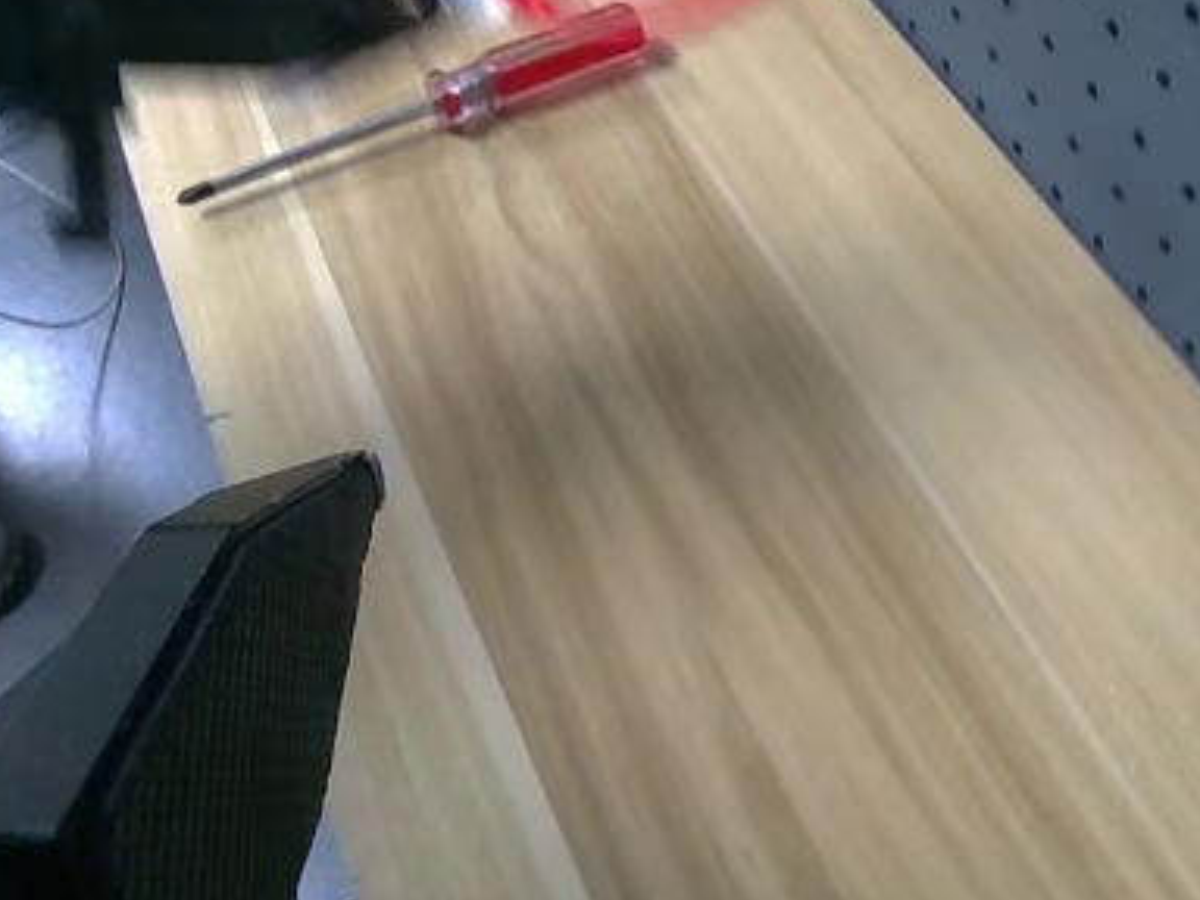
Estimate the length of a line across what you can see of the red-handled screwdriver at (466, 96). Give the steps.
Actual size ≈ 18.3 cm
Edges: (188, 206), (642, 28)
Size in the image = sqrt((642 - 188)^2 + (206 - 28)^2) = 488 px
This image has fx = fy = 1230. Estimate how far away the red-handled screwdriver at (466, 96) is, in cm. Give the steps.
Distance from the camera = focal length * actual size / size in the image = 1230 * 18.3 / 488 = 46.1 cm
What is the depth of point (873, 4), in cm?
49.9
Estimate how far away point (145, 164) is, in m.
0.464
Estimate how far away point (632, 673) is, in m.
0.347
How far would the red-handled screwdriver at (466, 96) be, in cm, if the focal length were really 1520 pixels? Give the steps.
Distance from the camera = focal length * actual size / size in the image = 1520 * 18.3 / 488 = 57.0 cm
